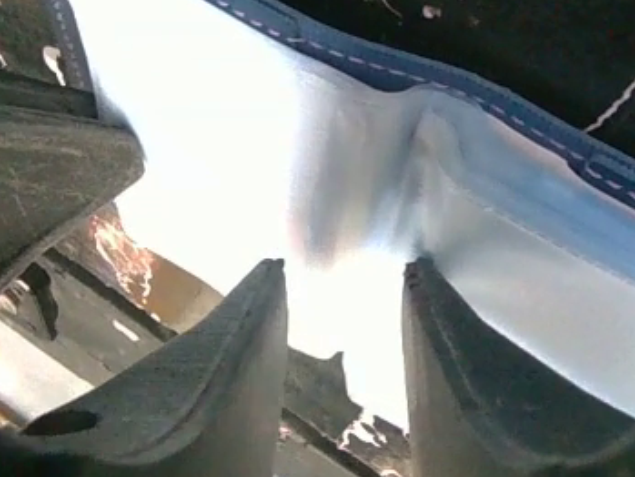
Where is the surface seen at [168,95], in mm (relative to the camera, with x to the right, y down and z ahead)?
(-27, -26, 144)

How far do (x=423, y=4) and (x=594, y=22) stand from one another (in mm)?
23

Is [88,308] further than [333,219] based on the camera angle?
Yes

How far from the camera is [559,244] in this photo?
0.354 feet

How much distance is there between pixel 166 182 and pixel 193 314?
0.086 metres

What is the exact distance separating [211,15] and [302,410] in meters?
0.165

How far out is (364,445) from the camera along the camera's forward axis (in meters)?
0.250

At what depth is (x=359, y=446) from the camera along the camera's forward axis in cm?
25.3

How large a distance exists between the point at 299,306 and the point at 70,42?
0.240 feet

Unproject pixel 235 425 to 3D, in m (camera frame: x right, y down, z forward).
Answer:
(-0.008, 0.019, 0.086)

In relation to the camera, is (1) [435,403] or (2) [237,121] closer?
(1) [435,403]

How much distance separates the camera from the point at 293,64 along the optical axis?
0.381 ft

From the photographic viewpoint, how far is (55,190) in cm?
15.4

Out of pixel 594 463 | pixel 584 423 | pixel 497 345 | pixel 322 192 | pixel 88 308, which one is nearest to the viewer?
pixel 594 463

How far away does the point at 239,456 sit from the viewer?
0.288 ft

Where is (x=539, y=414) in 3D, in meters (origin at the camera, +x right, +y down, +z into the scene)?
(0.021, 0.017, 0.076)

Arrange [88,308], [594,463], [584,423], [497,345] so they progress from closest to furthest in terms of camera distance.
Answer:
1. [594,463]
2. [584,423]
3. [497,345]
4. [88,308]

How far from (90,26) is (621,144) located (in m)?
0.096

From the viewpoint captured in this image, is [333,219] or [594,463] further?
[333,219]

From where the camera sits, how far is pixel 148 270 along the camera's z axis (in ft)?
0.796

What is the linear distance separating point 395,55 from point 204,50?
0.035 metres

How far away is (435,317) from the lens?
109 millimetres

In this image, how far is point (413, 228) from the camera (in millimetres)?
129
